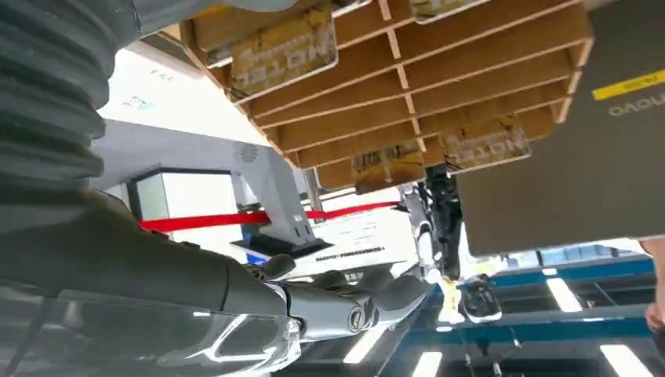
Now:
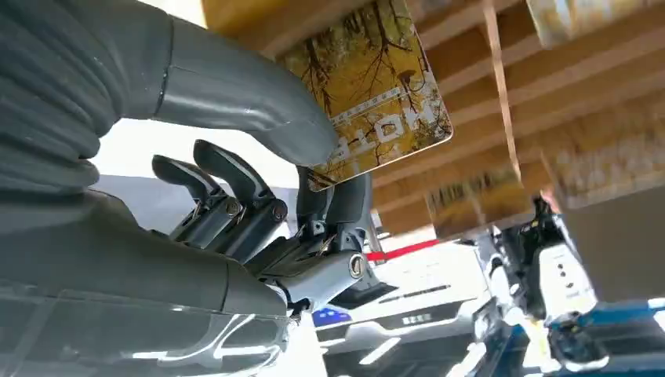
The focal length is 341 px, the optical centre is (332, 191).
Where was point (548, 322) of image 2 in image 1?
[460, 282]
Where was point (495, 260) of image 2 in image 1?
[423, 226]
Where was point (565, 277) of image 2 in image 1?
hidden
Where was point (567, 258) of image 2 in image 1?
hidden
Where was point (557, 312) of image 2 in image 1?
[468, 274]
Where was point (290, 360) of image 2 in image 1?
hidden
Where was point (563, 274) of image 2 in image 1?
hidden
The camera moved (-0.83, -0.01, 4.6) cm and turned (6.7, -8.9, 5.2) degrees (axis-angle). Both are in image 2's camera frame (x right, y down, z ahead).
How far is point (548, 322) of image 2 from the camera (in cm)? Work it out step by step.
In image 1: (460, 282)
Lens distortion: small
With the camera's turn undone = (460, 282) rotated by (-6.7, 8.9, -5.2) degrees = (542, 319)
Parallax in x = 542 - 548 = -6 px, too small to triangulate
Depth by eye ≈ 179.9 cm
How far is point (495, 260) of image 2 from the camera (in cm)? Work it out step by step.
In image 1: (423, 226)
Lens distortion: small
With the camera's turn undone = (423, 226) rotated by (-6.7, 8.9, -5.2) degrees = (490, 259)
Parallax in x = 490 - 495 = -5 px, too small to triangulate
Depth by eye ≈ 188.0 cm
